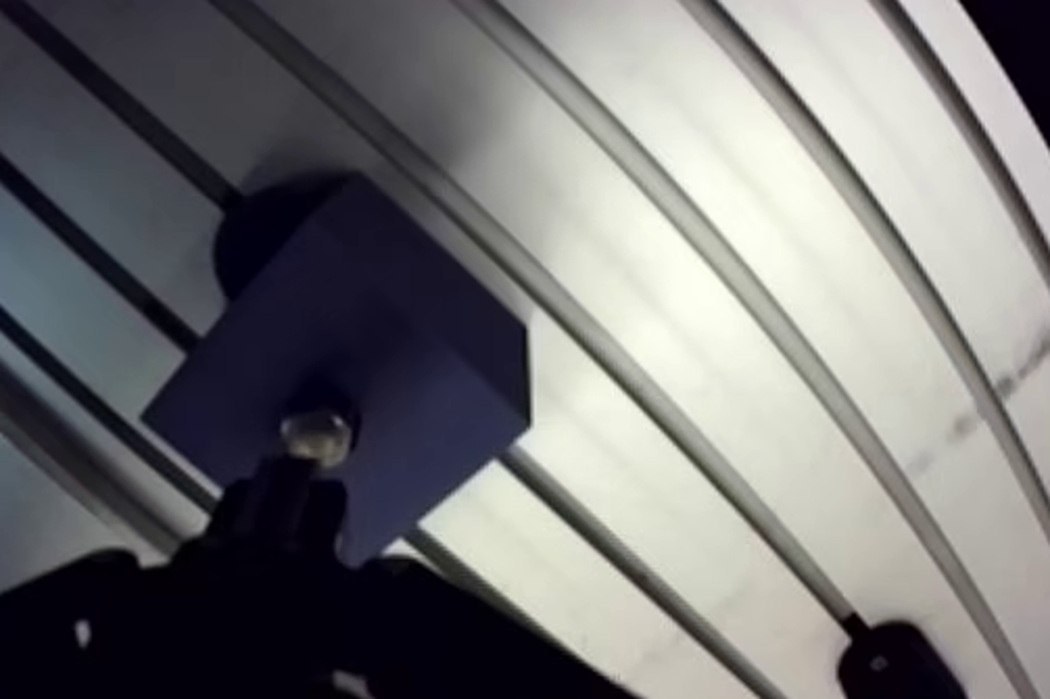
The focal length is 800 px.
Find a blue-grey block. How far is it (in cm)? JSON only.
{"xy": [362, 316], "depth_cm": 18.9}
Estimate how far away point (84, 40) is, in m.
0.227
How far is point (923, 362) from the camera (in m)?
0.248
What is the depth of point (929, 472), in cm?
26.6
